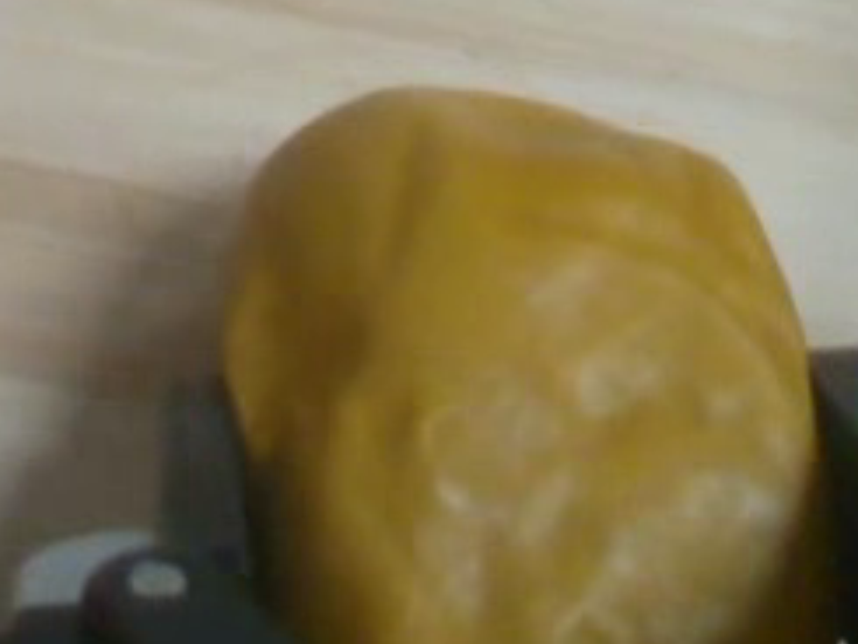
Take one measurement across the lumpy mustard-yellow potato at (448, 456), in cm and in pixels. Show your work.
Physical size ≈ 4.4 cm
Edge pixels: (248, 474), (813, 425)
Size in the image = √((813 - 248)² + (474 - 425)²) = 567 px
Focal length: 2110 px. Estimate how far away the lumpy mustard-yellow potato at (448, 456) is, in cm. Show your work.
Depth = focal length × physical size / size in the image = 2110 × 4.4 / 567 = 16.4 cm
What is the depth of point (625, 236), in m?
0.172
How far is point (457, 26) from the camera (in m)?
0.242
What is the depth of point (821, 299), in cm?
23.8
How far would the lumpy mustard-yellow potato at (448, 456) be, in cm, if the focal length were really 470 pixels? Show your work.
Depth = focal length × physical size / size in the image = 470 × 4.4 / 567 = 3.6 cm
